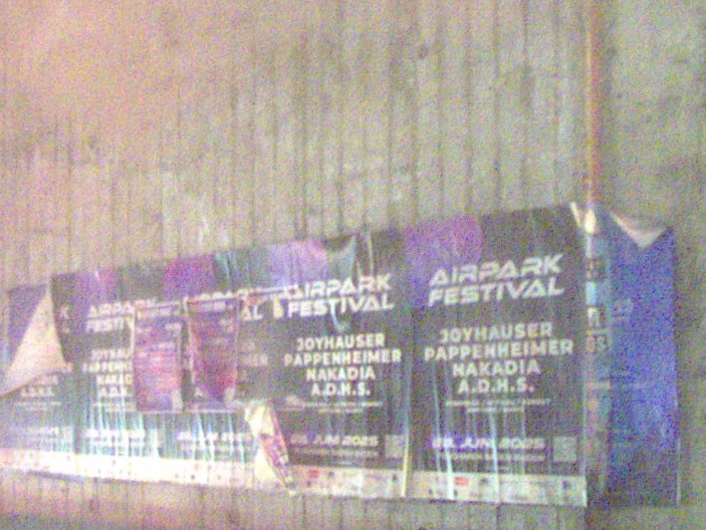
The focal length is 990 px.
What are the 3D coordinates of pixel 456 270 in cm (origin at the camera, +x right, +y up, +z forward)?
(31, -2, 308)

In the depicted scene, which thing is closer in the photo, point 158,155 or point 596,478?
point 596,478

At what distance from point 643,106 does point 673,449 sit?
910 mm

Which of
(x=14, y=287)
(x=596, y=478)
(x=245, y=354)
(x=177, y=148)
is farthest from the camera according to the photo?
(x=14, y=287)

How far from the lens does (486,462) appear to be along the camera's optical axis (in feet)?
9.52

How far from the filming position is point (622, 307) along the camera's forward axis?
2755 mm

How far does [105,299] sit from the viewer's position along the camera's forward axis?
4071 mm

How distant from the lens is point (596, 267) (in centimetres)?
280

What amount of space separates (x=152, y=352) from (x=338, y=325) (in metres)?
0.90

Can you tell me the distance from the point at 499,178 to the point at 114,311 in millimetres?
1743

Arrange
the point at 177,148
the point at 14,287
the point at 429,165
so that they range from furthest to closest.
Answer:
1. the point at 14,287
2. the point at 177,148
3. the point at 429,165

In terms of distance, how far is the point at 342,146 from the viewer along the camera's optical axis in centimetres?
337

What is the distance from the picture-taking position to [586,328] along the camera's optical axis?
9.17 ft

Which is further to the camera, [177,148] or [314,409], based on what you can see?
[177,148]

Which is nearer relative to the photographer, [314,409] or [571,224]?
[571,224]

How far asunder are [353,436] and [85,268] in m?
1.53

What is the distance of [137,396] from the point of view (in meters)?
3.86

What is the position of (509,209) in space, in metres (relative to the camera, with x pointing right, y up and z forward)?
(0.45, 0.15, 2.96)

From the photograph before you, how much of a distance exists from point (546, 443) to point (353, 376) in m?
0.73

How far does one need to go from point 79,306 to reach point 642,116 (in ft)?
7.96

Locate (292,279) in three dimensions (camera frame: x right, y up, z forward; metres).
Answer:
(-0.21, -0.05, 3.44)

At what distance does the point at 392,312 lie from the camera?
3.18 m

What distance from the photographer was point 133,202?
402cm
